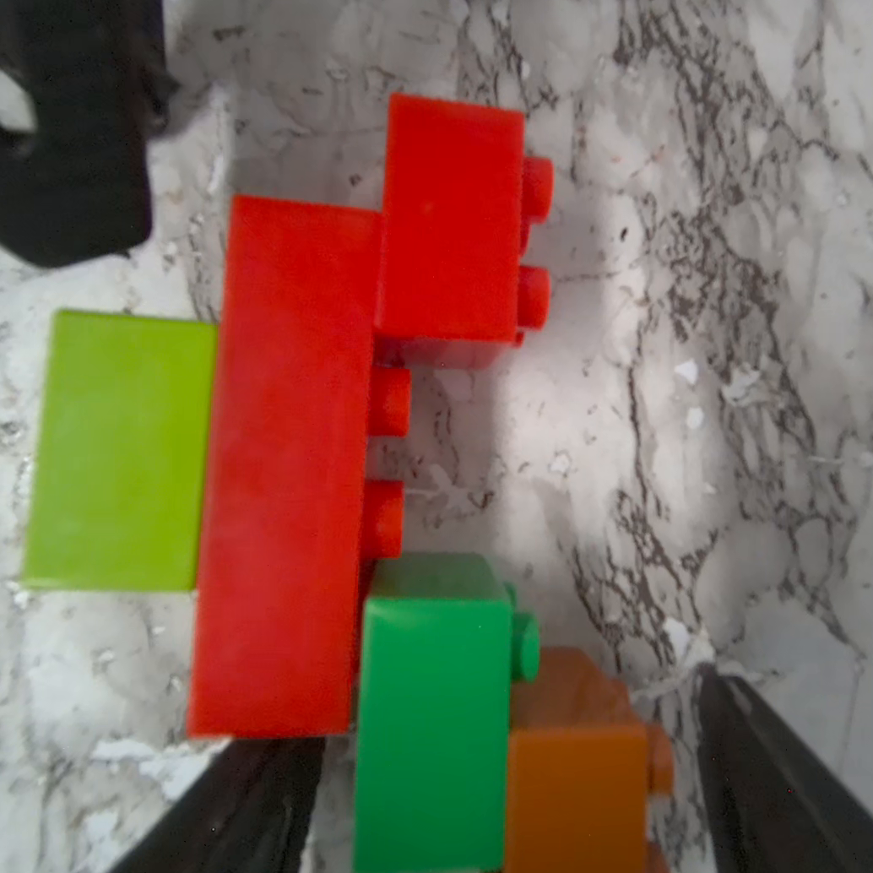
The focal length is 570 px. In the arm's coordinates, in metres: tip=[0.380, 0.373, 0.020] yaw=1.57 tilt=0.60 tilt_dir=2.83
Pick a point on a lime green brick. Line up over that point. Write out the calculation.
Lime green brick: at (113, 534)
Spot straight below the gripper: (500, 716)
Gap right in the picture ≈ -0.052 m
Gap up in the picture ≈ 0.032 m
Picture right, in the arm's axes = (cos(yaw), sin(yaw)) = (cos(1.57), sin(1.57)) = (0.001, 1.000)
Picture up, in the arm's axes = (-sin(yaw), cos(yaw)) = (-1.000, 0.001)
Move = gap right * picture right + gap up * picture up = -0.052 * (0.001, 1.000) + 0.032 * (-1.000, 0.001) = (-0.032, -0.052) m
New position = tip + move = (0.380, 0.373) + (-0.032, -0.052) = (0.348, 0.321) m
Length of the move = sqrt((-0.032)^2 + (-0.052)^2) = 0.061 m
Lined up to begin with (within 0.02 m)? 0.061 >= 0.02, so no
